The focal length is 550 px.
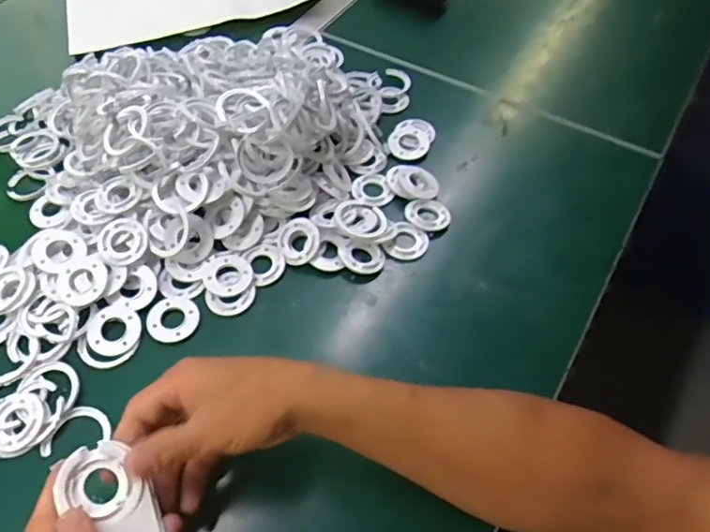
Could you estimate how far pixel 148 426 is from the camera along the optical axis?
0.352 m

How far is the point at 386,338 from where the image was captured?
19.11 inches

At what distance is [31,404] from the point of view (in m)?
0.416

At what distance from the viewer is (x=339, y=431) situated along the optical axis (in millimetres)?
357

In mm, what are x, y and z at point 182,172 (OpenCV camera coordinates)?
(-158, -85, 490)

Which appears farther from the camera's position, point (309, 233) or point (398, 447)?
point (309, 233)

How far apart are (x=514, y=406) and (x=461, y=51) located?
82.6 centimetres

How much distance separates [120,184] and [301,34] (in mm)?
349

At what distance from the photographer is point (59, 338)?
0.449 meters

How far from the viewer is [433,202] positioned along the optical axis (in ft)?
1.822

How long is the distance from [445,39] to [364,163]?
0.554 m

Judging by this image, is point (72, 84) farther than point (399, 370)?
Yes

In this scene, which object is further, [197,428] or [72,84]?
[72,84]

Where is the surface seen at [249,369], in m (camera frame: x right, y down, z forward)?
(-0.066, 0.065, 0.341)

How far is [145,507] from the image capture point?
1.104 feet

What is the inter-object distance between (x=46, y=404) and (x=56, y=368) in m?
0.031

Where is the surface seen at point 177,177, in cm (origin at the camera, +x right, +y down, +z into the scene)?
(-16.4, -8.2, 49.5)

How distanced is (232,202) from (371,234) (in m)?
0.135

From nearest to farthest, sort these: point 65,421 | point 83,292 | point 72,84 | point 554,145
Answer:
point 65,421, point 83,292, point 72,84, point 554,145

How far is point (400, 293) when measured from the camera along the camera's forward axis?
1.645 ft

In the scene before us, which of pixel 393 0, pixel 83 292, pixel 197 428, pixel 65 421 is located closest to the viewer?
pixel 197 428

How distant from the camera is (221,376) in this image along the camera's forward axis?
0.340m

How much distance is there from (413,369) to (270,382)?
0.553ft
